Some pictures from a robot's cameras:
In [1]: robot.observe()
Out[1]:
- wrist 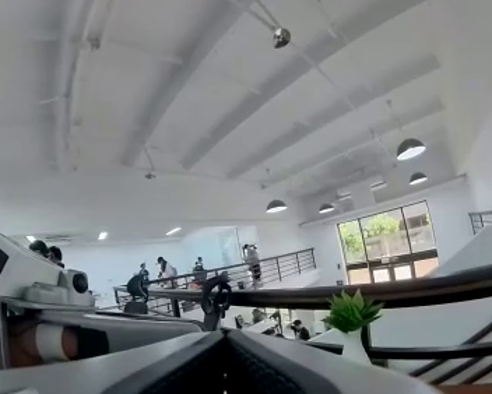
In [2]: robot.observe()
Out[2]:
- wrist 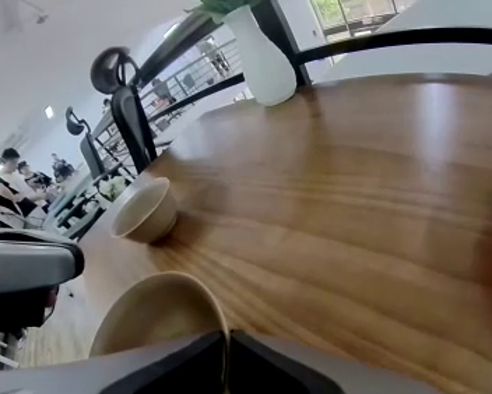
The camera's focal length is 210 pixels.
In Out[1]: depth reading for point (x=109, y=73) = 232 centimeters
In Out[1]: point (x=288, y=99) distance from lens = 384 centimeters
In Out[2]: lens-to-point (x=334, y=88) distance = 39 centimeters
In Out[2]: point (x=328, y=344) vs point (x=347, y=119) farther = point (x=347, y=119)
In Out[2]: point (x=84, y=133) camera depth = 132 centimeters
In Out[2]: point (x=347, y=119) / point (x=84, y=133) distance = 172 centimeters
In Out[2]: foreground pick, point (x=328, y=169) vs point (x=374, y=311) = point (x=374, y=311)
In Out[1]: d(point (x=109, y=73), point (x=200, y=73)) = 121 centimeters
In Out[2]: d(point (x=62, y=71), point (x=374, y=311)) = 540 centimeters
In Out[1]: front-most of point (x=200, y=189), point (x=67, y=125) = point (x=67, y=125)
